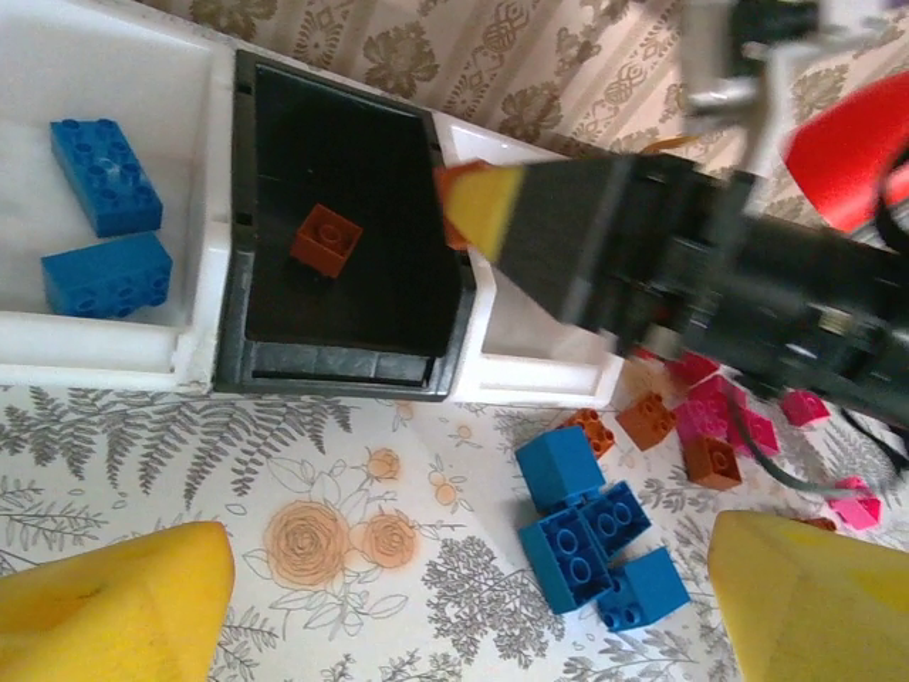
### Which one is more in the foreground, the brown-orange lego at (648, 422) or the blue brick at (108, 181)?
That would be the blue brick.

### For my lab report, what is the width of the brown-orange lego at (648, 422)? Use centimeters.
3.5 centimeters, roughly.

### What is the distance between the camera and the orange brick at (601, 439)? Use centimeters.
35.7 centimeters or so.

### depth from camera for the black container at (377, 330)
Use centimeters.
Looks like 33.6 centimeters.

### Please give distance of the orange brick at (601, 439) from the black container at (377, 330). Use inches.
Best guess: 6.3 inches.

